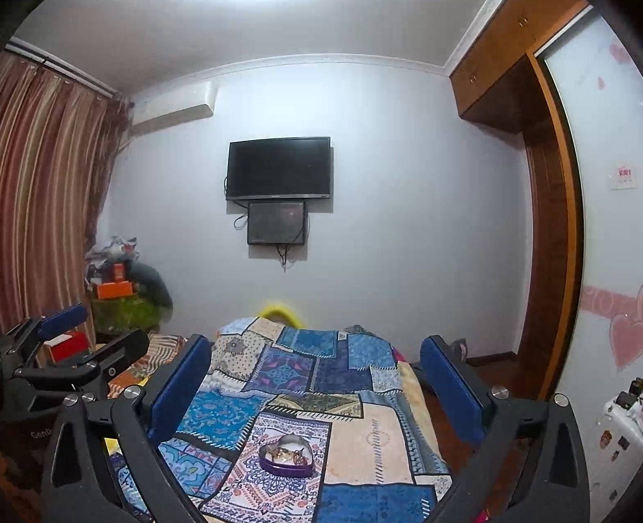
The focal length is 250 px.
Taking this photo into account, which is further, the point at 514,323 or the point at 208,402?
the point at 514,323

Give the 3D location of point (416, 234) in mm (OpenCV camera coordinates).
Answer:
(674, -196, 1719)

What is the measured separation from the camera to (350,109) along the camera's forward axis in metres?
1.672

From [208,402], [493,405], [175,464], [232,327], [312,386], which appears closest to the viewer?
[493,405]

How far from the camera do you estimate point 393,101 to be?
1652 mm

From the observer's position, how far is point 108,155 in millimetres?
1616

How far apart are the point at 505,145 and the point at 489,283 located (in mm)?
1219

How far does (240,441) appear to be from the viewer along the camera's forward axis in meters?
0.413

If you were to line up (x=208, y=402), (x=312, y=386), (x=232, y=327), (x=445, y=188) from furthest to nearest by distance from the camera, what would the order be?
(x=445, y=188), (x=232, y=327), (x=312, y=386), (x=208, y=402)

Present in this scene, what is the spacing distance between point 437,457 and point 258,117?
7.041ft

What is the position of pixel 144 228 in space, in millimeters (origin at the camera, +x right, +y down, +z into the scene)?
(-1521, -296, 1792)

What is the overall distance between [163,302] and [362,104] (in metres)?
2.201

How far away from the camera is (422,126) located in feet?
5.438

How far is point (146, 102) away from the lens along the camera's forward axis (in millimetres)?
1573

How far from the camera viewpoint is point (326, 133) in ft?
5.555

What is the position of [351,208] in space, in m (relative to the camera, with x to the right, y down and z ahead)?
(0.211, -0.362, 1.724)

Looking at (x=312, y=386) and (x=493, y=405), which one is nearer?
(x=493, y=405)

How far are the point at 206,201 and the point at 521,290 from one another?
2718mm

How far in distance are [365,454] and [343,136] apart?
183.2cm

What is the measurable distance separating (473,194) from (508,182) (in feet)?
1.423

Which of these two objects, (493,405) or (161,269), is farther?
(161,269)

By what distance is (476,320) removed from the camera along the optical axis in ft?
5.759

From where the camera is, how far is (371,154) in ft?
5.549
